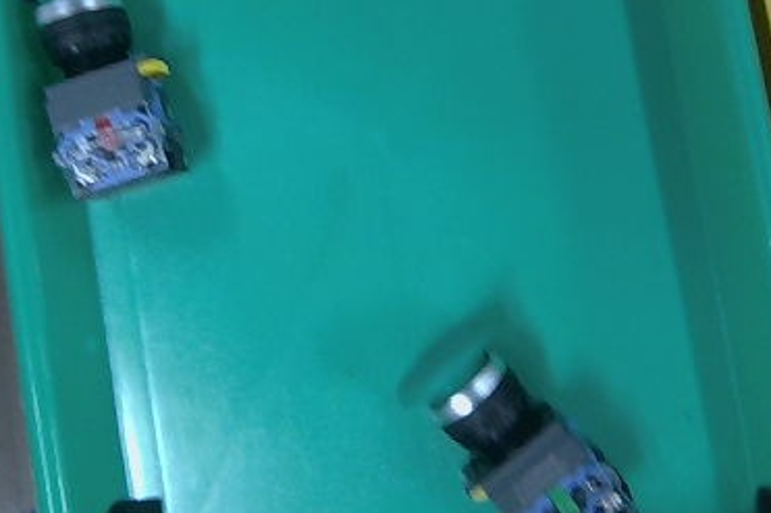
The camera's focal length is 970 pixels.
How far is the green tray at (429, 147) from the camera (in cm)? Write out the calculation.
Real size ≈ 24.7 cm
Edges: (0, 208), (763, 100)
Apparent size = √((763 - 0)² + (208 - 100)²) = 771 px
Distance = focal length · real size / apparent size = 970 · 24.7 / 771 = 31.1 cm
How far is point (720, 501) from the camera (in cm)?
32.0
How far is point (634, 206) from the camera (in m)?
0.329
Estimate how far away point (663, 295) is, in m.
0.326
